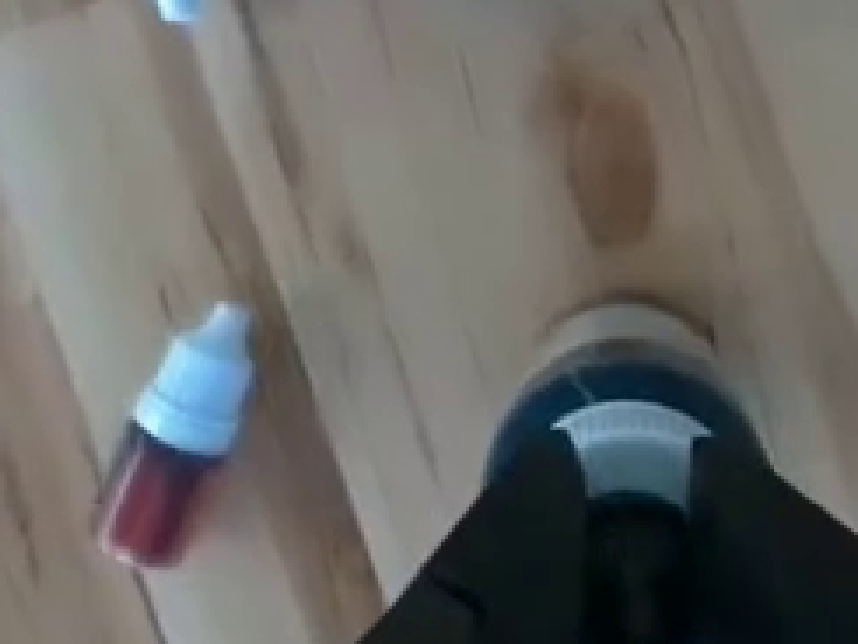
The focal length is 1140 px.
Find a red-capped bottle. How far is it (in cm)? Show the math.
Location: (187, 414)
Opposite edges: (120, 559), (241, 307)
Span in the image = √((241 − 120)² + (559 − 307)²) = 280 px
Real span ≈ 4.9 cm
Distance from the camera = focal length × real span ÷ span in the image = 1140 × 4.9 ÷ 280 = 19.9 cm
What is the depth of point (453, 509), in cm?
20.9
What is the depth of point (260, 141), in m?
0.204
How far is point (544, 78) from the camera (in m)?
0.200
